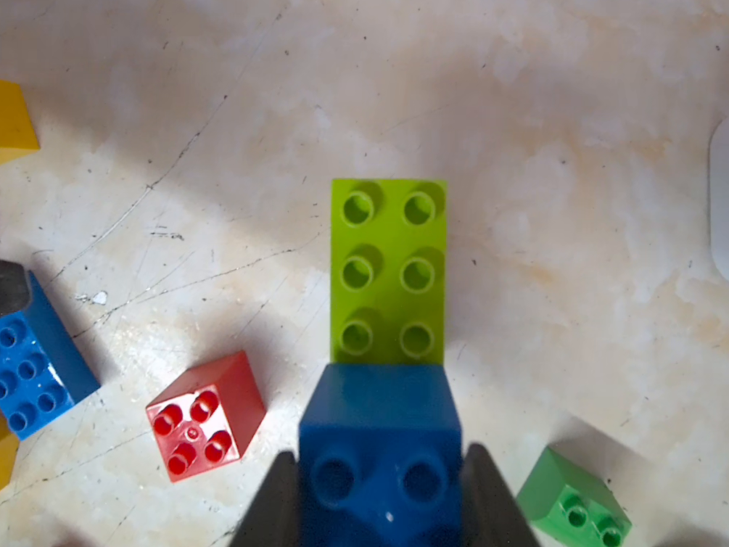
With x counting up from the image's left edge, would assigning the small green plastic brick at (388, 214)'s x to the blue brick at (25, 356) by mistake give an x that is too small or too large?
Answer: too large
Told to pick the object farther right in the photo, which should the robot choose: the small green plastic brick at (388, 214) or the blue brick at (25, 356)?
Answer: the small green plastic brick
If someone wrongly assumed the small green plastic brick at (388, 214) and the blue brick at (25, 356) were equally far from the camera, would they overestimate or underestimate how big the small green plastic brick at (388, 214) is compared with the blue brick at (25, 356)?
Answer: overestimate
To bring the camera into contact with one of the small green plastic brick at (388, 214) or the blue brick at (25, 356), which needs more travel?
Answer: the blue brick
